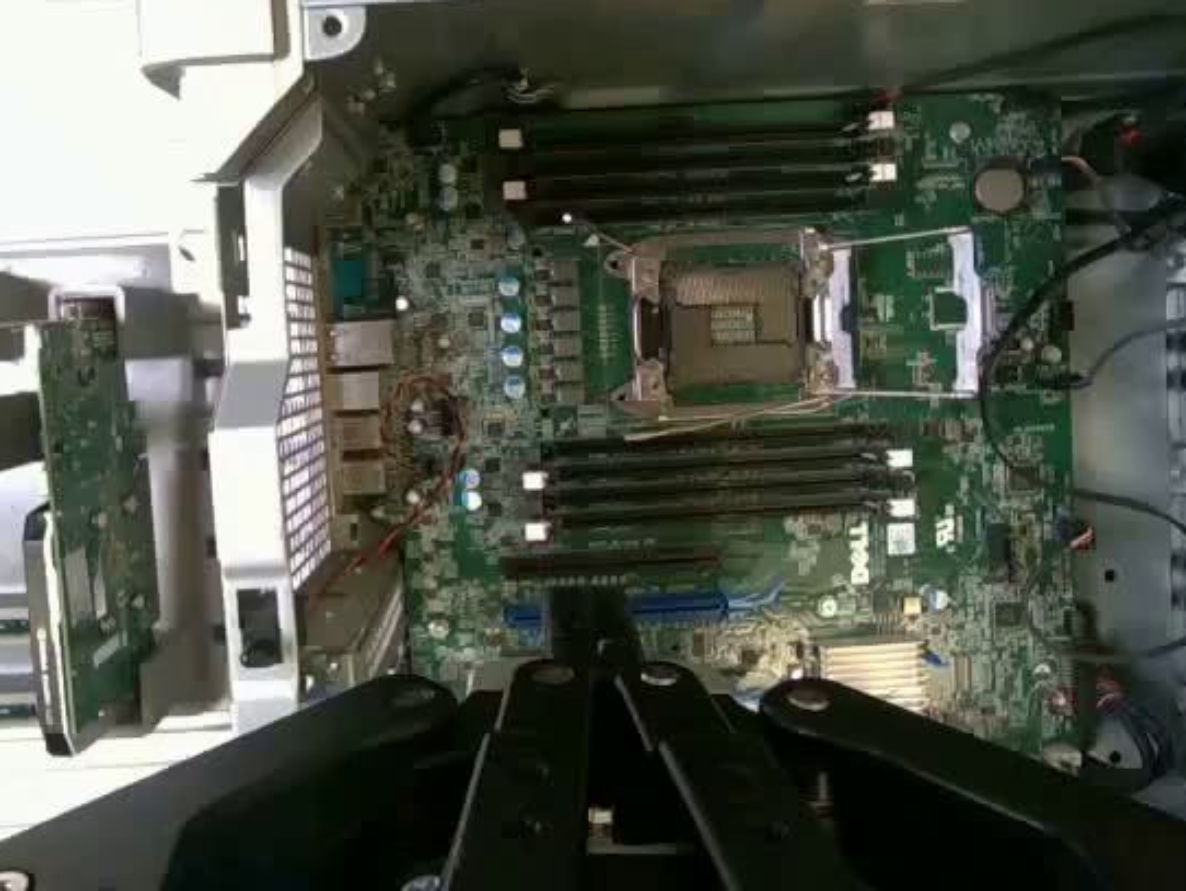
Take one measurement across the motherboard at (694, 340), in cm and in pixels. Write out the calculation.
Physical size ≈ 23.6 cm
Edges: (689, 107), (702, 665)
Apparent size = √((702 − 689)² + (665 − 107)²) = 558 px
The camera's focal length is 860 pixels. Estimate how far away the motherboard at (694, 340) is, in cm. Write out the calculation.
Distance from the camera = focal length × physical size ÷ apparent size = 860 × 23.6 ÷ 558 = 36.4 cm
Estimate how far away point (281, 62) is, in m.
0.207
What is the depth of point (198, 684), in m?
0.380
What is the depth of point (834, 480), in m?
0.362
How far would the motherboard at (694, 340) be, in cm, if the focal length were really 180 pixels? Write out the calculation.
Distance from the camera = focal length × physical size ÷ apparent size = 180 × 23.6 ÷ 558 = 7.6 cm
